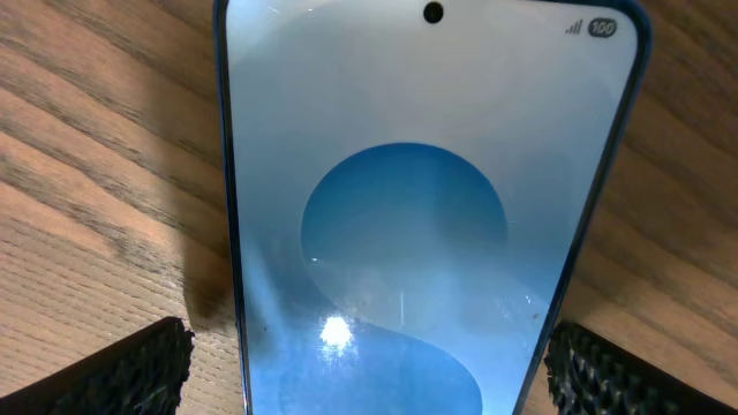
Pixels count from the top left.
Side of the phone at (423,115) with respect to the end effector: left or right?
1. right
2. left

1

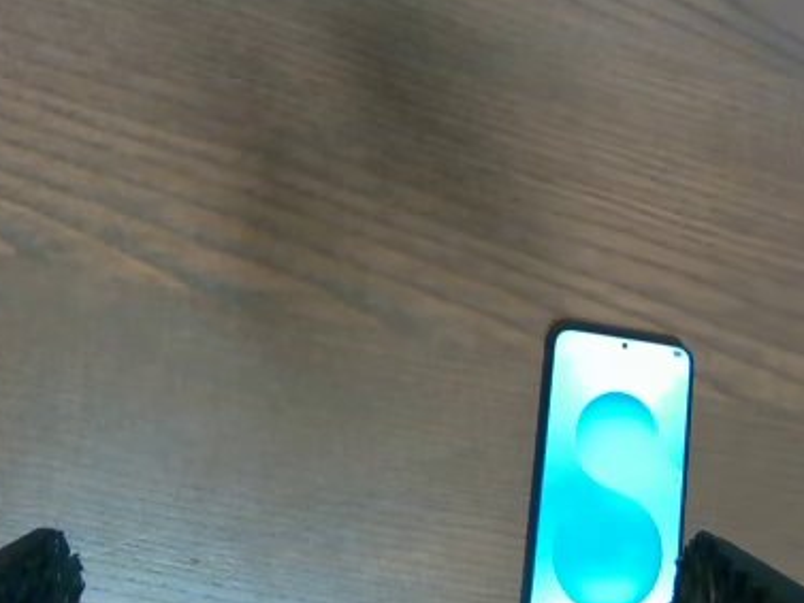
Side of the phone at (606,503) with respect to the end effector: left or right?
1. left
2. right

2

